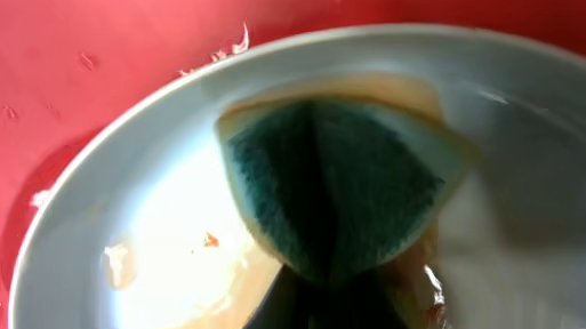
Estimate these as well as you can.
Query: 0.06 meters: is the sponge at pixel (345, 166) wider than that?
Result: No.
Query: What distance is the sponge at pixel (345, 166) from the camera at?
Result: 3.2 inches.
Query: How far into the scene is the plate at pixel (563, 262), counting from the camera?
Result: 3.8 inches.
